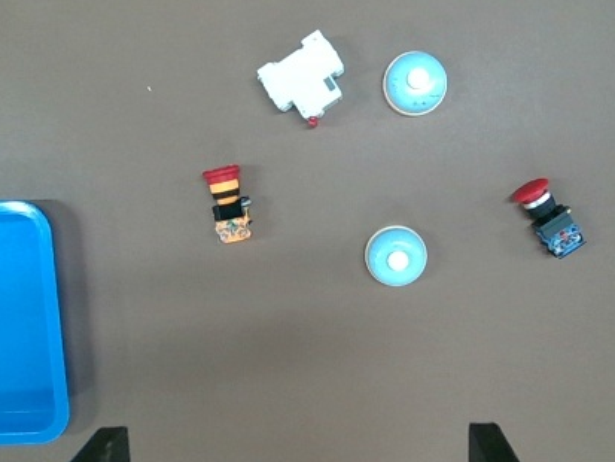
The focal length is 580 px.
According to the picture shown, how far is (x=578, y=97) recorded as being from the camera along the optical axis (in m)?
0.571

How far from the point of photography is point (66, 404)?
627mm

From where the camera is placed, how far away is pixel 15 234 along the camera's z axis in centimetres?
64.1

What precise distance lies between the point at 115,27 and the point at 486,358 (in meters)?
0.525

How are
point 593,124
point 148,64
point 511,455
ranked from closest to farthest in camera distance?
1. point 511,455
2. point 593,124
3. point 148,64

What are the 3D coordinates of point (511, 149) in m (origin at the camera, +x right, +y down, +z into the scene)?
(0.211, -0.084, 0.584)

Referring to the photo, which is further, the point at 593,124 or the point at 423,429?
the point at 423,429

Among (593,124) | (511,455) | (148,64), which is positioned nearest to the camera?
(511,455)

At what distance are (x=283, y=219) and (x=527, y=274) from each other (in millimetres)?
264

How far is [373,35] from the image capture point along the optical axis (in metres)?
0.585

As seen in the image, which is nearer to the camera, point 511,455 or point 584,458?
point 511,455

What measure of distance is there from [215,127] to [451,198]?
0.259 m

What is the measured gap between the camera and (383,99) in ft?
1.941

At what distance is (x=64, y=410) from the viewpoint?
62.7 cm

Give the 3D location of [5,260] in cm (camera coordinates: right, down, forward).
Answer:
(-33.0, 3.2, 64.5)

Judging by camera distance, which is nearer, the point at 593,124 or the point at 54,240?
the point at 593,124

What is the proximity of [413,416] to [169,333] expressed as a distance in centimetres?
28.2

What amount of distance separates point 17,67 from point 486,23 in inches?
19.43

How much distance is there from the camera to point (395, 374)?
62.2cm

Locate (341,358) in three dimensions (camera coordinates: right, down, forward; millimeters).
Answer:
(38, 138, 626)

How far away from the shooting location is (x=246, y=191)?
61.5cm

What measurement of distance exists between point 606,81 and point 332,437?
47.5cm

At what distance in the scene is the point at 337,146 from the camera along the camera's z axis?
23.68 inches
